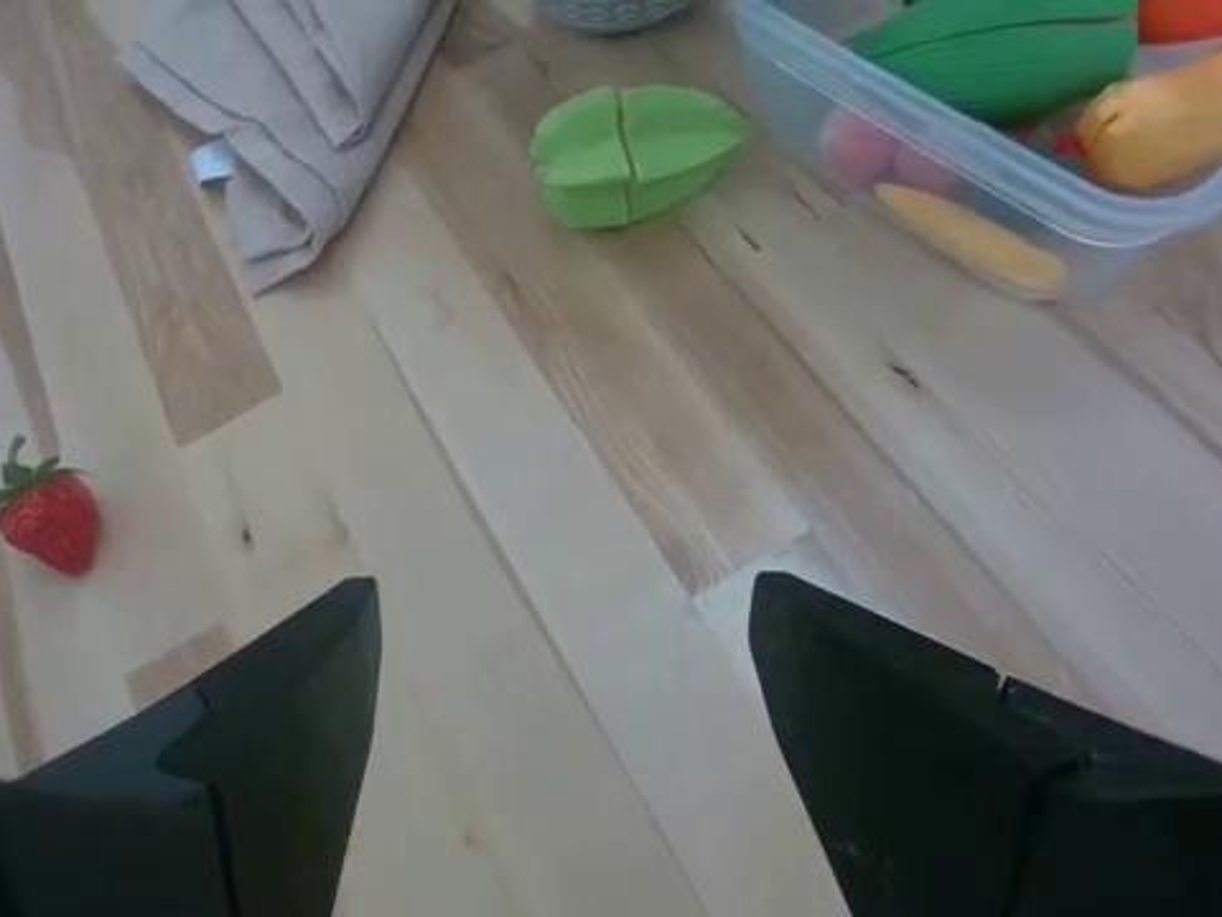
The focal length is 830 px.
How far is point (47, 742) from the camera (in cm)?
27.6
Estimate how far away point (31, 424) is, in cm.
33.7
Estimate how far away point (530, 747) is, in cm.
24.8
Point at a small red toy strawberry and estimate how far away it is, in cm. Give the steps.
Pixel: (42, 510)
Edges: (4, 482), (97, 543)
Size in pixels = sqrt((97 - 4)**2 + (543 - 482)**2) = 111 px
Physical size ~ 3.8 cm
Depth = focal length * physical size / size in pixels = 830 * 3.8 / 111 = 28.4 cm
